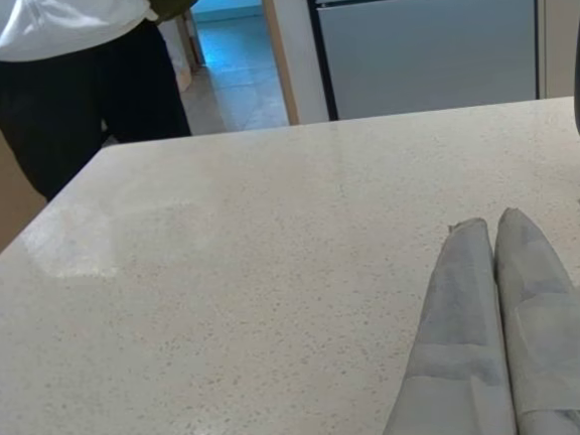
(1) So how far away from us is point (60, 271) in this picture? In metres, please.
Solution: Looks like 0.65 m.
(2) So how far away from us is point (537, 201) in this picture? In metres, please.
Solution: Looks like 0.58 m.
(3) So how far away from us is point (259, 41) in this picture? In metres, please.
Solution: Looks like 5.10 m.
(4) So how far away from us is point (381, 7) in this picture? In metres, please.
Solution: Looks like 1.91 m.
